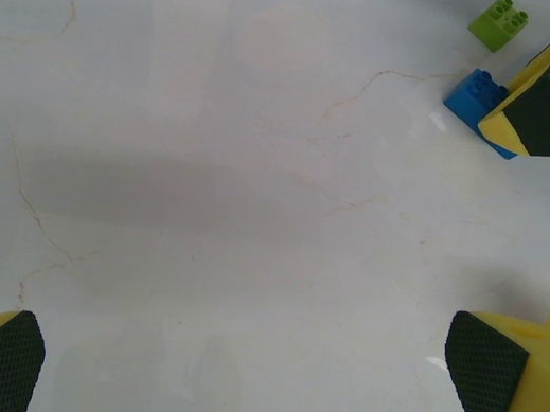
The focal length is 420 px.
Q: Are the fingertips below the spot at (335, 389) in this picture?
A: No.
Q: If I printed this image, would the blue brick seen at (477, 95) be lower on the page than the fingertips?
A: No.
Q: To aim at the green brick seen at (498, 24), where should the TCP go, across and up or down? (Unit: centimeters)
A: 20.8 cm to the right / 3.9 cm up.
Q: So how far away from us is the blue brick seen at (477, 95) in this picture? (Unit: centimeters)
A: About 29.8 cm.
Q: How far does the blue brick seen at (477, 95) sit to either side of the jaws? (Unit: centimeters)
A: 17.0 cm to the right.
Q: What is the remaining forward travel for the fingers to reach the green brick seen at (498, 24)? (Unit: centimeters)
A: About 28.7 cm.
